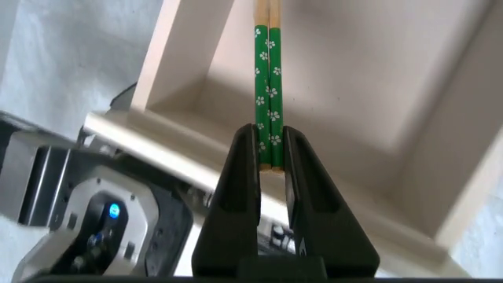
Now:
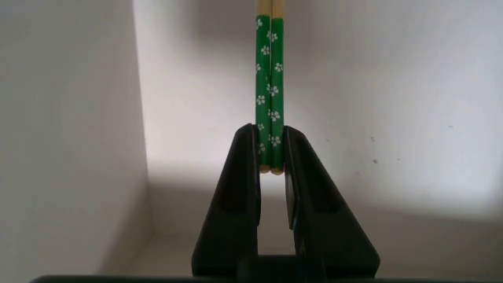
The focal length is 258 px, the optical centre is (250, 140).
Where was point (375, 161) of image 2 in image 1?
[337, 98]
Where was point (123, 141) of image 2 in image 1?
[212, 41]
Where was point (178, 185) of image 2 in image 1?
[223, 84]
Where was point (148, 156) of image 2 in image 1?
[214, 62]
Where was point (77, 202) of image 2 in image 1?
[192, 47]
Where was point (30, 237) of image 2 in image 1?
[182, 40]
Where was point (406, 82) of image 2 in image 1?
[362, 58]
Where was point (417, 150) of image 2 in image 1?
[360, 98]
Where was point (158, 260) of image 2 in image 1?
[198, 117]
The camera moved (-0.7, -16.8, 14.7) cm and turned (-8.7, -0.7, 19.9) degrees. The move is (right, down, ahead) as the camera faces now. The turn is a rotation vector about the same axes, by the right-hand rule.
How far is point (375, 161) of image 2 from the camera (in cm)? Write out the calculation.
Match in image 1: (337, 98)
Lens distortion: small
Without the rotation = (337, 98) rotated by (8.7, 0.7, -19.9) degrees = (317, 27)
Disparity in y = 27 - 161 = -134 px
Pixels from centre = 27 - 140 = -113 px
Depth = (focal length * move down - pixels from centre * move ahead) / disparity = (258 * (-16.8) - (-113) * 14.7) / (-134) = (-4334.4 - (-1661.1)) / (-134) = -2673.3 / (-134) = 20.0 cm
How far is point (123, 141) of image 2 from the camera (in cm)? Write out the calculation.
Match in image 1: (212, 41)
Lens distortion: small
Without the rotation = (212, 41) rotated by (8.7, 0.7, -19.9) degrees = (172, 14)
Disparity in y = 14 - 141 = -127 px
Pixels from centre = 14 - 140 = -126 px
Depth = (focal length * move down - pixels from centre * move ahead) / disparity = (258 * (-16.8) - (-126) * 14.7) / (-127) = (-4334.4 - (-1852.2)) / (-127) = -2482.2 / (-127) = 19.5 cm
